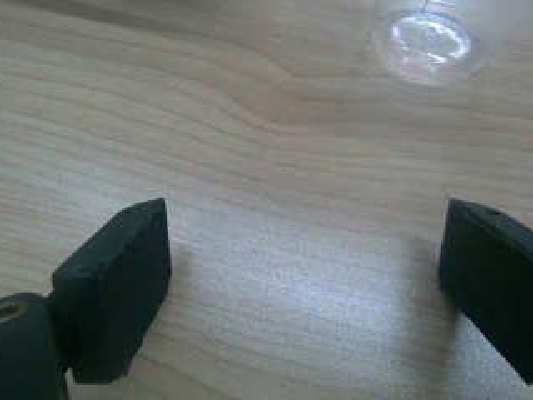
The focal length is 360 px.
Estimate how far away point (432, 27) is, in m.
0.154
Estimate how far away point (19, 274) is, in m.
0.104
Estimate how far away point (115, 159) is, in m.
0.123
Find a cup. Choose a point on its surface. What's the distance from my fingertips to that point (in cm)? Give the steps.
Where the fingertips would meet: at (302, 220), depth ≈ 11.2 cm
Cup: at (440, 37), depth ≈ 15.1 cm
Forward = object depth - fingertip depth = 15.1 - 11.2 = 3.9 cm
Right of the fingertips ≈ 6.1 cm
Down from the fingertips ≈ -7.5 cm
Distance = √(forward² + right² + down²) = √(3.9² + 6.1² + (-7.5)²) = 10.4 cm
